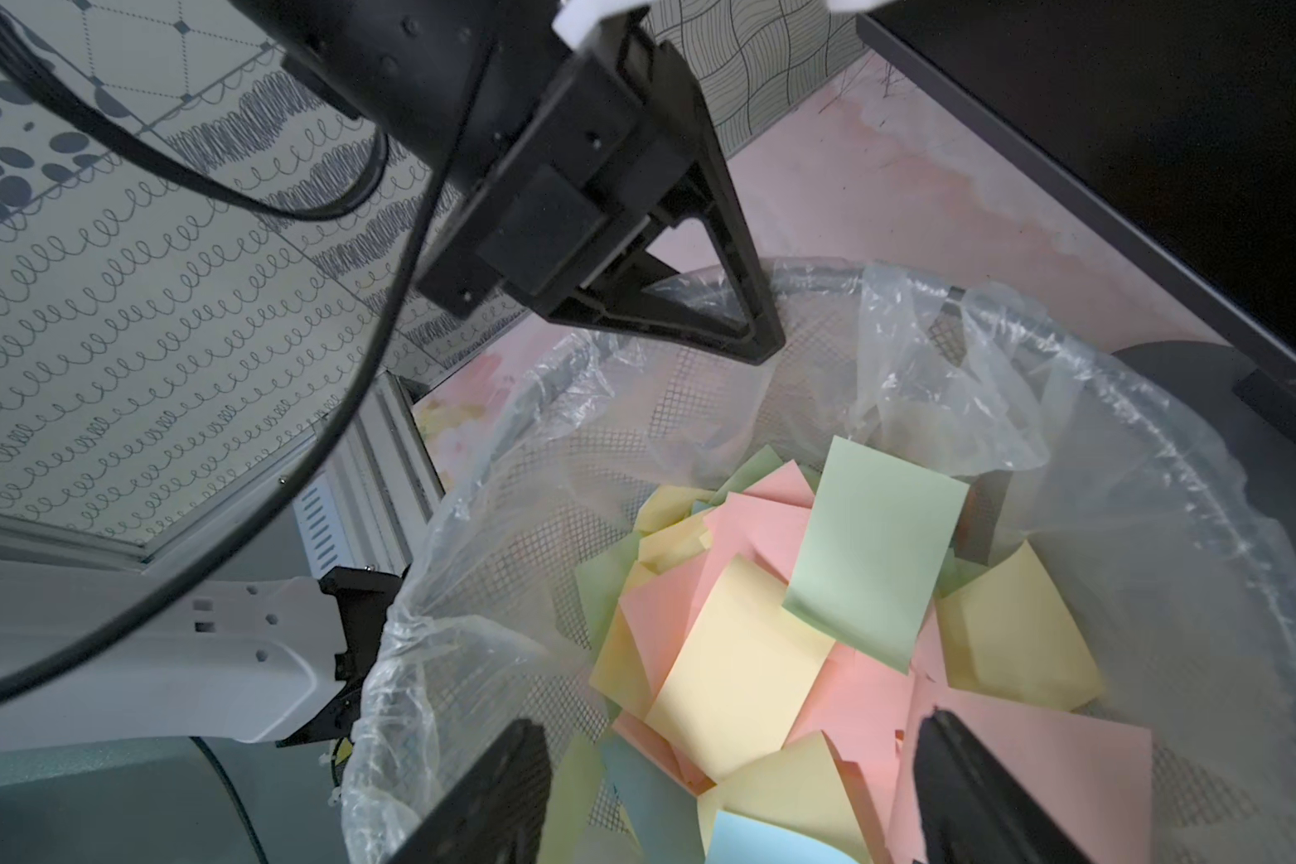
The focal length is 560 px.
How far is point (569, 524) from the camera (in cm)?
22.6
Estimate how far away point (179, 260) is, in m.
0.420
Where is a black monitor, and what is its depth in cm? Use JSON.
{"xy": [1265, 108], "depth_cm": 19.5}
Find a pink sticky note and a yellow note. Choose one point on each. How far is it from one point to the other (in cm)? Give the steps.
Pink sticky note: pixel (1100, 815), depth: about 17.0 cm
Yellow note: pixel (751, 656), depth: about 23.9 cm
Gap across the image: about 10.5 cm
Depth gap = 23.9 - 17.0 = 6.9 cm
Distance = sqrt(gap across the image^2 + depth gap^2) = sqrt(10.5^2 + 6.9^2) = 12.6 cm
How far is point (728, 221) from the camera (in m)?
0.164
